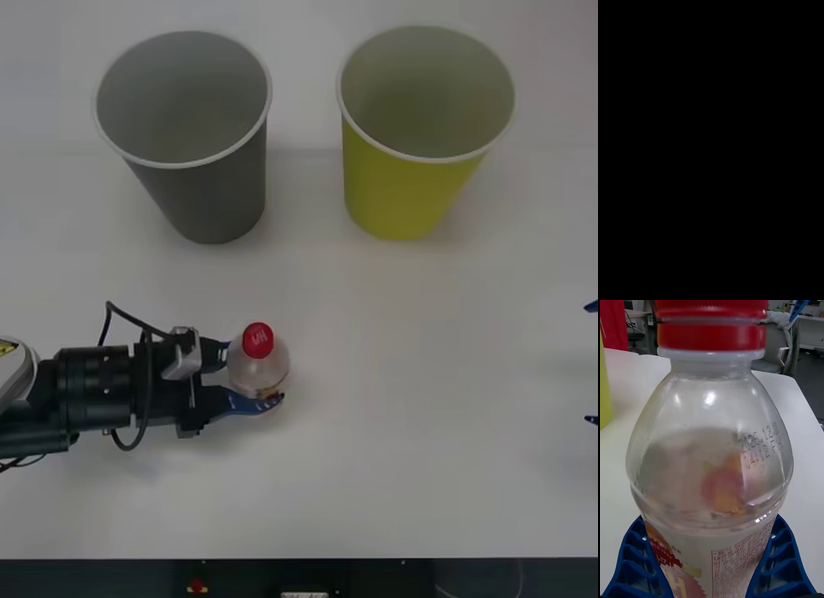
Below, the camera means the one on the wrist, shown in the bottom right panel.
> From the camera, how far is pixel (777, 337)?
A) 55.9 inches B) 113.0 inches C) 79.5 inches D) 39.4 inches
C
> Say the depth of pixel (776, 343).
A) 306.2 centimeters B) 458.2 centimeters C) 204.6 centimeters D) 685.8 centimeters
C
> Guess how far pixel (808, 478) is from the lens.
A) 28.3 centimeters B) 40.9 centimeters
A
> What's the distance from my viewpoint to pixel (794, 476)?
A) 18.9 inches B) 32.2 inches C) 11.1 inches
C
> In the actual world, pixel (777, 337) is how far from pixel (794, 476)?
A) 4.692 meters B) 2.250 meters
B
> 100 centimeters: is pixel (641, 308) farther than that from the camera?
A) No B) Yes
B
